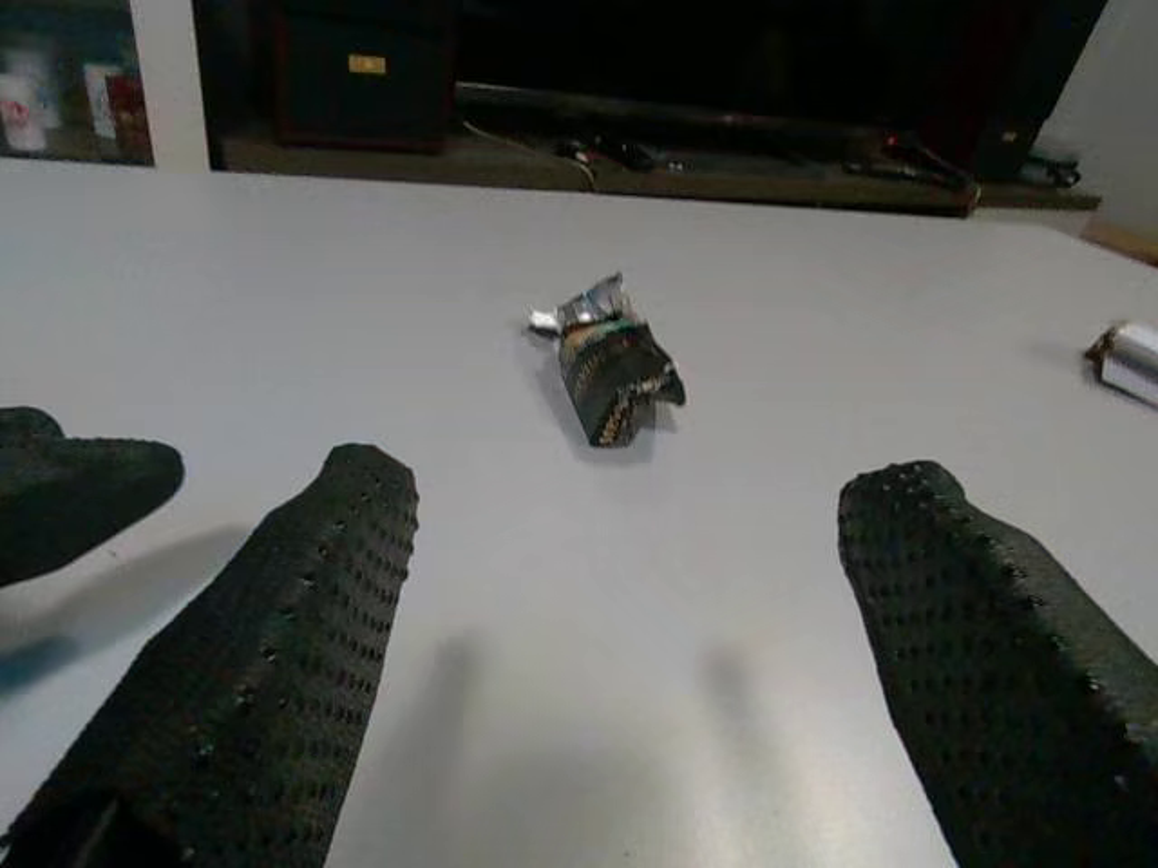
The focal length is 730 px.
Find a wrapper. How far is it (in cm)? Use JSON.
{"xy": [614, 364], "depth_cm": 30.5}
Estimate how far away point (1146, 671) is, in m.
0.061
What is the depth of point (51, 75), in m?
0.859
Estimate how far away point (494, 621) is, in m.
0.204
